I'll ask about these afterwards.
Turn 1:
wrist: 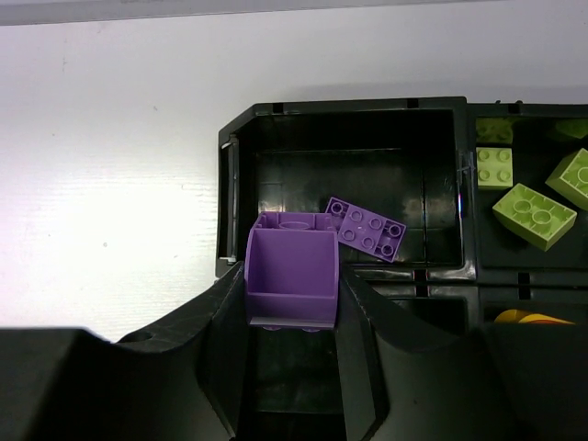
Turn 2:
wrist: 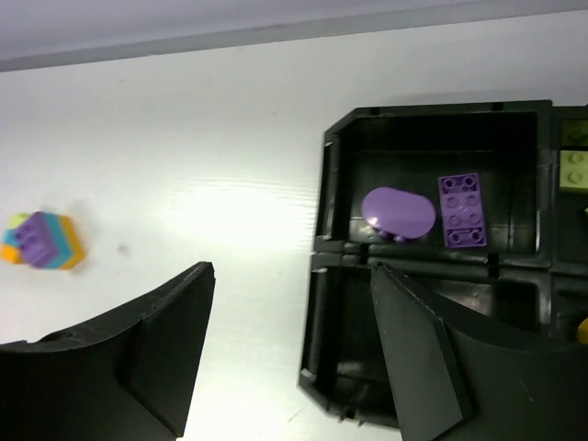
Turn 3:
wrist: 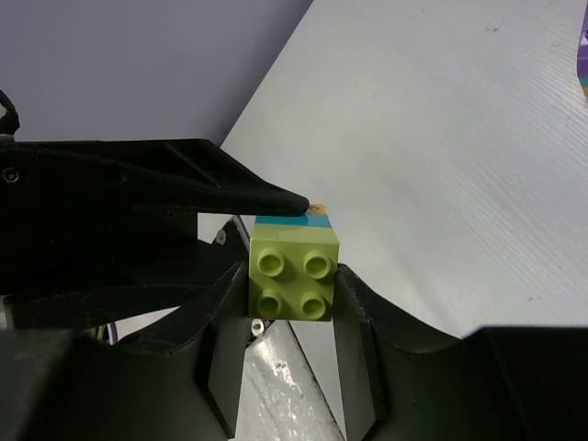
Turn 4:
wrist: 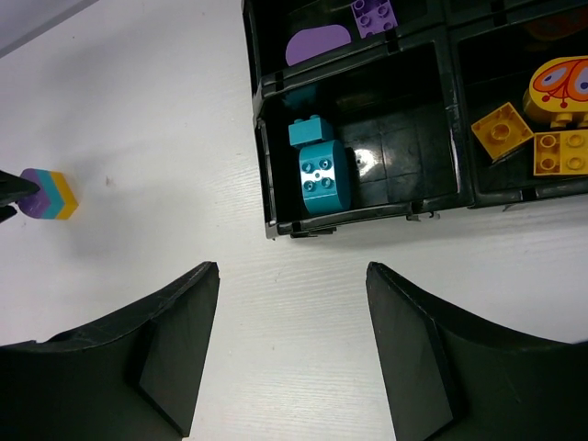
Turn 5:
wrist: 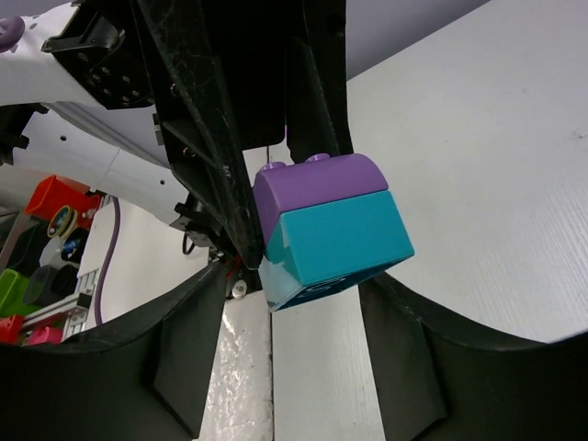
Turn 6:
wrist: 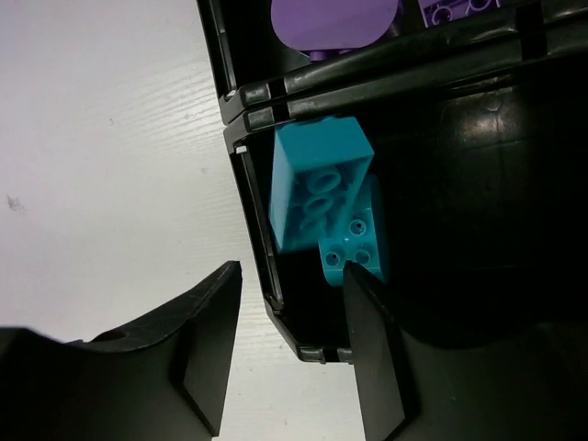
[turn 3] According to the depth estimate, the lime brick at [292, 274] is 13.1 cm from the camera.
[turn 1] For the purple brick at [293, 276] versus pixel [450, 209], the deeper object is pixel [450, 209].
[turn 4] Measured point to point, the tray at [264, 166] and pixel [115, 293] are 28.1 cm apart.
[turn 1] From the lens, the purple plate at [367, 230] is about 28.1 cm away.
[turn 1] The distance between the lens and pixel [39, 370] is 3.2 cm.
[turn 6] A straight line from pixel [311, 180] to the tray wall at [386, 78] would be 4.6 cm long.
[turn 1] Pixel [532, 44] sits 32.1 cm from the camera.
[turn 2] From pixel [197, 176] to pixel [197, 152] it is 3.1 cm.
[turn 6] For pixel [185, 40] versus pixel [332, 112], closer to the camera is pixel [332, 112].
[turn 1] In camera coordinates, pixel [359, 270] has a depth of 22.5 cm.
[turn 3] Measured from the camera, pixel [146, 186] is 15.0 cm away.
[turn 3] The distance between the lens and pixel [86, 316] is 15.6 cm.
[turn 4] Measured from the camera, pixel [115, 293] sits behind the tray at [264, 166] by 13.3 cm.
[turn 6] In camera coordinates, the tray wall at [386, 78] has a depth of 13.1 cm.
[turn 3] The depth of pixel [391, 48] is 44.3 cm.
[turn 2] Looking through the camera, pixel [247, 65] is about 42.9 cm away.
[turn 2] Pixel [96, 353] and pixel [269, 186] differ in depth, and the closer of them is pixel [96, 353].
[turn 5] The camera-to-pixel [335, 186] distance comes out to 9.6 cm.
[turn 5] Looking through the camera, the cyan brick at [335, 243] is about 9.0 cm away.
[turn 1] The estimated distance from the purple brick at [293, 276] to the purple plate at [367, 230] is 16.6 cm.
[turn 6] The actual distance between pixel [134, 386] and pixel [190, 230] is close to 22.3 cm.
